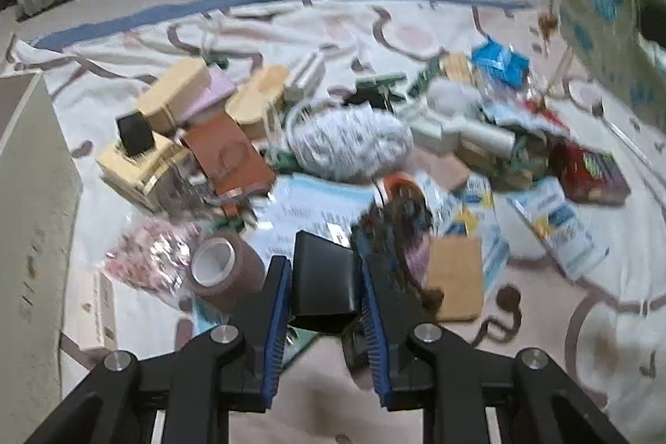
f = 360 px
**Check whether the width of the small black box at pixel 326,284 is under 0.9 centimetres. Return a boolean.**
False

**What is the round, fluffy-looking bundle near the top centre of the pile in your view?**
A ball of yarn

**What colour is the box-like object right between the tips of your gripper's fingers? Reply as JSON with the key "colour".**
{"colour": "black"}

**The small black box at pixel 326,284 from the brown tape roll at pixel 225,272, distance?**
9.3 centimetres

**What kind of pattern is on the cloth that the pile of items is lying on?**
Brown curvy lines and spots

